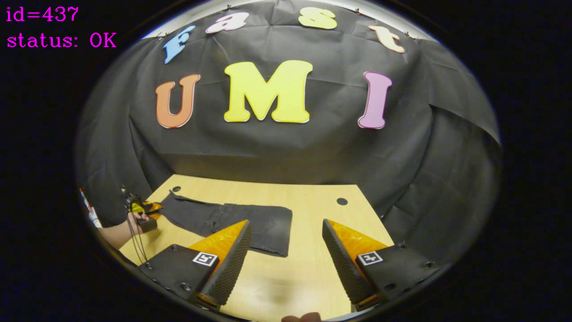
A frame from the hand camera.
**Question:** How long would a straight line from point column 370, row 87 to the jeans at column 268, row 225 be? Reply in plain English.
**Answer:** A string stretched from point column 370, row 87 to the jeans at column 268, row 225 would measure 76.4 cm.

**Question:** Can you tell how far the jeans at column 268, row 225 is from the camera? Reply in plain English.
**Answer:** The jeans at column 268, row 225 lie at roughly 47.3 cm from the camera.

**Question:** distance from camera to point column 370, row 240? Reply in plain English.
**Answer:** The z-distance from the camera to point column 370, row 240 is 8.7 cm.

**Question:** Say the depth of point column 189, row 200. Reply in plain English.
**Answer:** The picture puts point column 189, row 200 at a depth of 52.6 cm.

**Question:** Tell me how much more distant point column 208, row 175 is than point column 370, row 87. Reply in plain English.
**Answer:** Compared with point column 370, row 87, point column 208, row 175 is farther from the lens by 27.0 cm.

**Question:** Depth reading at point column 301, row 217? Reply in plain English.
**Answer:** Seen from the camera, point column 301, row 217 lies at a depth of 53.3 cm.

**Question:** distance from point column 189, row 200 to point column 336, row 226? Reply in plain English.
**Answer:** A straight line from point column 189, row 200 to point column 336, row 226 would be 65.7 cm long.

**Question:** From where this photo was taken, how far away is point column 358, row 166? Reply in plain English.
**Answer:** The distance from the camera to point column 358, row 166 is 68.4 cm.

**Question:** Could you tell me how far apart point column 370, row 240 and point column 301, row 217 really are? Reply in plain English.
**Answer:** The distance of point column 370, row 240 from point column 301, row 217 is about 47.4 cm.

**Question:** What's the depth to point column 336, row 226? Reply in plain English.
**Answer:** In this image, the depth of point column 336, row 226 is roughly 12.2 cm.

